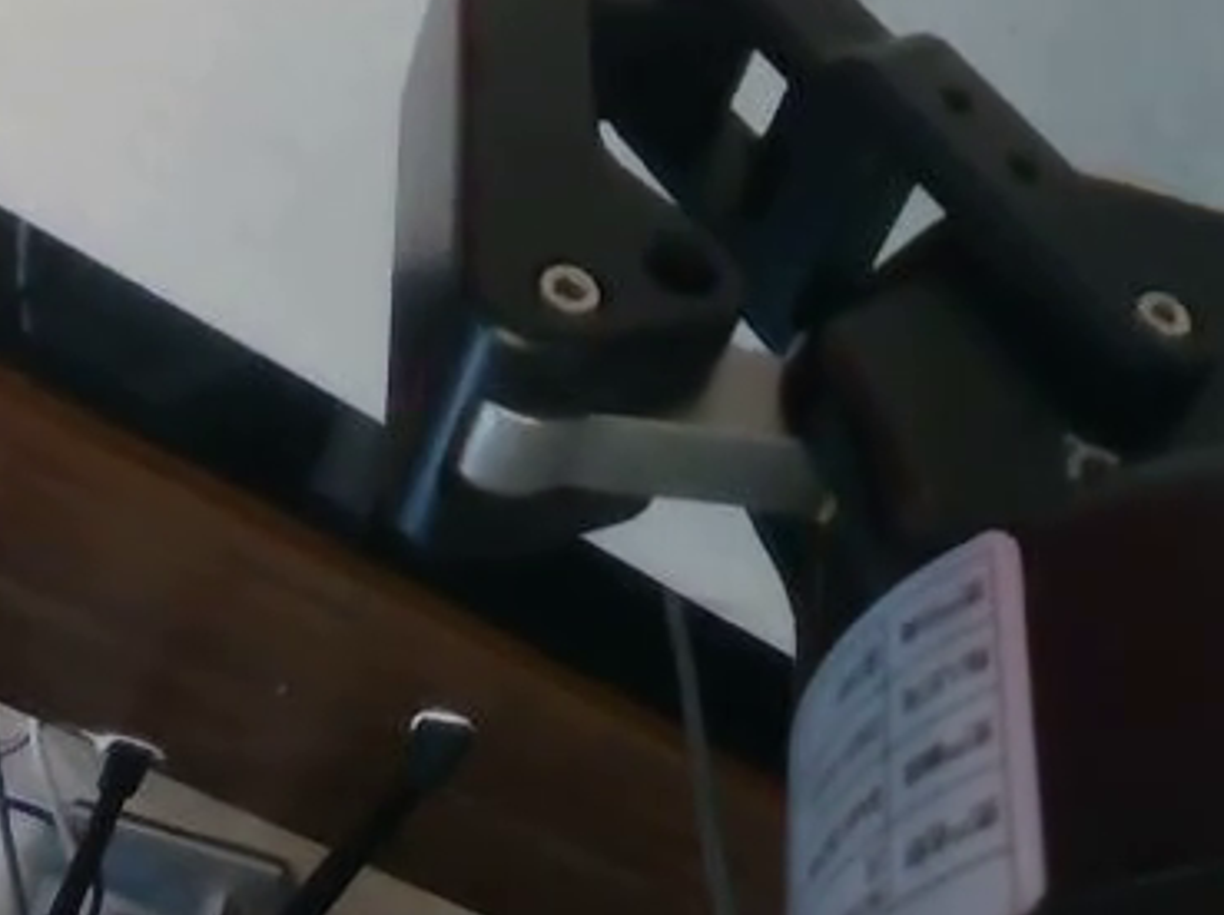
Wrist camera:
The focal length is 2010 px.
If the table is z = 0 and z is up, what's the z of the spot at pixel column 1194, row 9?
0.0 centimeters
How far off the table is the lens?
24.8 centimeters
